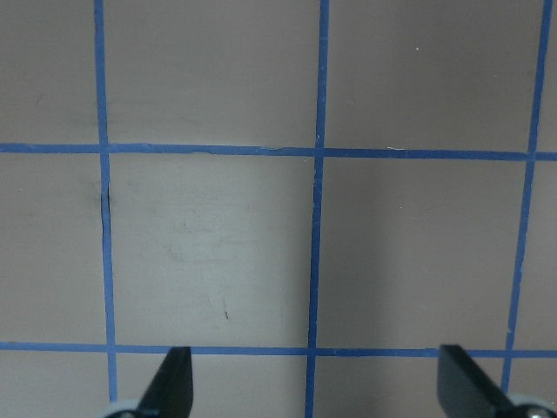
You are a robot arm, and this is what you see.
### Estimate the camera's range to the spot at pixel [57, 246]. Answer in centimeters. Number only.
46.5

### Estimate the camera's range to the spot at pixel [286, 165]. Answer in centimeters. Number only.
45.5

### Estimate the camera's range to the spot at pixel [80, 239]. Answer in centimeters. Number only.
46.5

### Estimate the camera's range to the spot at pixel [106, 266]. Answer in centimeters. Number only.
46.9

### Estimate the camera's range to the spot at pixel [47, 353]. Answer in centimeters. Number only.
48.5

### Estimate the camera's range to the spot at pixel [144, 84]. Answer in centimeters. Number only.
44.1

